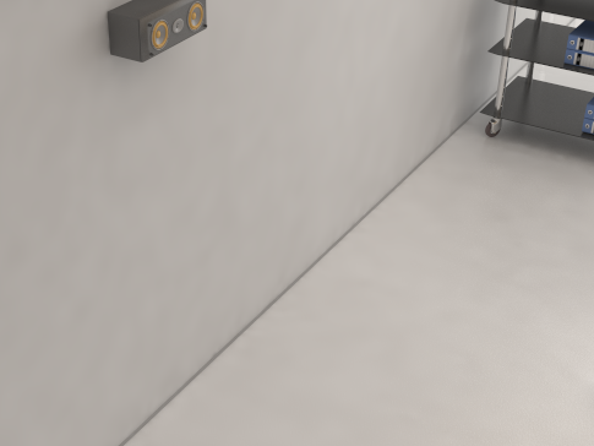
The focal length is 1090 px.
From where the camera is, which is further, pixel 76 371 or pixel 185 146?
pixel 185 146

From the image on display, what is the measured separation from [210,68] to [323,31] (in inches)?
29.9

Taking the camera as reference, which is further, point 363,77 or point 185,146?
point 363,77

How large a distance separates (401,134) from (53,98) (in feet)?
8.16

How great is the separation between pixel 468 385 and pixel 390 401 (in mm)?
304

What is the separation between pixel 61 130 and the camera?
2.85m

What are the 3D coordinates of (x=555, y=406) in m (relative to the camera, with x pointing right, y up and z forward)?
(0.90, -0.64, 3.76)

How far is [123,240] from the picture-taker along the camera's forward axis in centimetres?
323

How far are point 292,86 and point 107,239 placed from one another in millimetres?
1082

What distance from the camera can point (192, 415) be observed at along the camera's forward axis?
3663mm

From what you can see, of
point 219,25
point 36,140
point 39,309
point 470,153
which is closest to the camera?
point 36,140

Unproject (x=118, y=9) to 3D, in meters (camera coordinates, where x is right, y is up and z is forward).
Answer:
(-0.47, 0.56, 2.91)

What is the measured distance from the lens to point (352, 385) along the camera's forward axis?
383 cm

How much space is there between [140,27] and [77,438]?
1.27 m

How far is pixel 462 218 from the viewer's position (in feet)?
16.0

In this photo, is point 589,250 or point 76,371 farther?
point 589,250

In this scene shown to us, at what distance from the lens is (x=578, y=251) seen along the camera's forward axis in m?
4.66

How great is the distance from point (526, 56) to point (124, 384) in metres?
2.85

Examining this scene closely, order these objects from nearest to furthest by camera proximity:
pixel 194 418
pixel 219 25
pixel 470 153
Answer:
pixel 219 25
pixel 194 418
pixel 470 153

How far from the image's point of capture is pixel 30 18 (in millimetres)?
2639

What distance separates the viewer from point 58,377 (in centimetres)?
312

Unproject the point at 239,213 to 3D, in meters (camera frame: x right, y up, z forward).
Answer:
(-0.20, 0.03, 3.84)

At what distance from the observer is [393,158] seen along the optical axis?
5.02 meters
